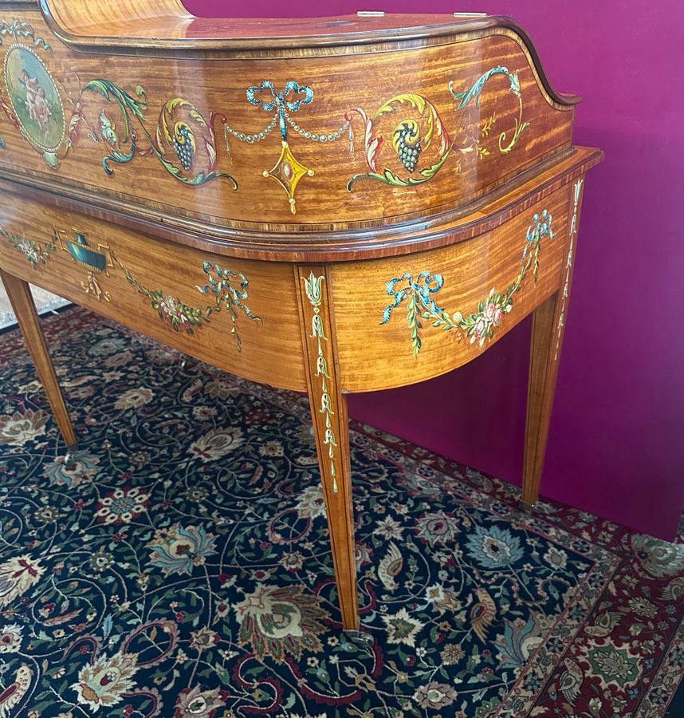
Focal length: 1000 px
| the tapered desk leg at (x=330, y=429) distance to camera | 6.2 feet. |
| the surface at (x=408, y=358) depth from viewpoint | 5.9 feet. |
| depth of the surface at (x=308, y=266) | 5.5 feet. |
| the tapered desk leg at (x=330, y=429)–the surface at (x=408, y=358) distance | 0.7 feet. |
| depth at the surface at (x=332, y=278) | 5.6 feet. |
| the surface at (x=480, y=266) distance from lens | 5.9 feet. |
